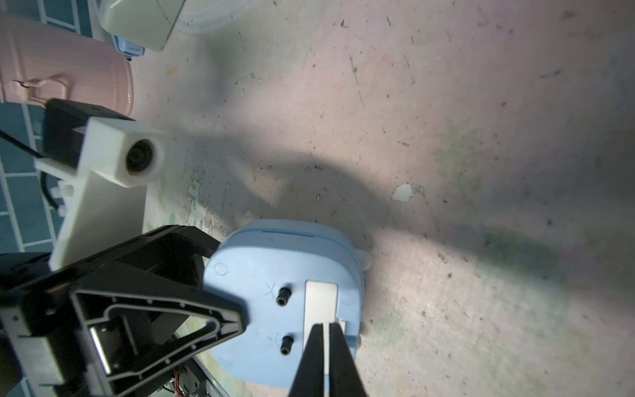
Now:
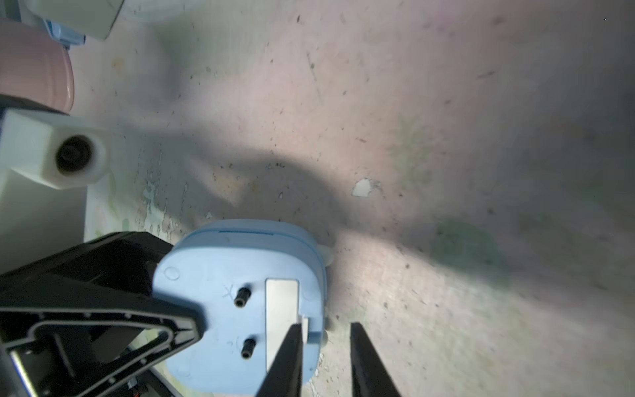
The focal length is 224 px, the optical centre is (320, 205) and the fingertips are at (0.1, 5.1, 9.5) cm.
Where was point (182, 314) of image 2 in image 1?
[228, 307]
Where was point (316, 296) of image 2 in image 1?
[355, 300]
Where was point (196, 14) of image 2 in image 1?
[243, 24]
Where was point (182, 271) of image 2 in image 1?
[229, 267]
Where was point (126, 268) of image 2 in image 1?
[177, 260]
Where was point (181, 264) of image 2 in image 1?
[229, 261]
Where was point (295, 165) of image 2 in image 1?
[334, 168]
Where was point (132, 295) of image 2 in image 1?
[186, 287]
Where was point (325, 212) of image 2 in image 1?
[363, 215]
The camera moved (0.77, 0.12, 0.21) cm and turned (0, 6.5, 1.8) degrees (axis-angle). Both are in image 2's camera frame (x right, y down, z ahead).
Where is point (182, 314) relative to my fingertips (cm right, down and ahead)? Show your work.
In image 1: (228, 307)
Lens distortion: small
Without the rotation = (228, 307) rotated by (0, -6.5, -1.8) degrees = (200, 316)
Shift in x = 200 - 182 = 18 px
Pixels from centre = 200 - 320 = -120 px
Depth = (focal length × move right - pixels from centre × move ahead) / shift = (224 × 0.77 - (-120) × 0.21) / 18 = (172.48 - (-25.2)) / 18 = 197.68 / 18 = 11.0 cm
Right of the camera ≈ -6.9 cm
Down from the camera ≈ 4.9 cm
From the fingertips = (right, down, depth) - fingertips = (-6.9, 4.9, 11.0) - (0.1, 5.1, 9.5) = (-7.0, -0.2, 1.5) cm
Is that point where the fingertips would close? no
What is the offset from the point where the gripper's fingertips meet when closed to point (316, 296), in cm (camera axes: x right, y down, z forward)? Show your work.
In image 1: (355, 300)
Lens distortion: small
Without the rotation = (355, 300) rotated by (0, -6.5, -1.8) degrees = (332, 298)
Shift in x = 332 - 316 = 16 px
Pixels from centre = 332 - 320 = 12 px
Depth = (focal length × move right - pixels from centre × move ahead) / shift = (224 × 0.77 - 12 × 0.21) / 16 = (172.48 - 2.52) / 16 = 169.96 / 16 = 10.6 cm
Right of the camera ≈ -0.2 cm
Down from the camera ≈ 4.0 cm
From the fingertips = (right, down, depth) - fingertips = (-0.2, 4.0, 10.6) - (0.1, 5.1, 9.5) = (-0.3, -1.1, 1.1) cm
Is that point where the fingertips would close? maybe
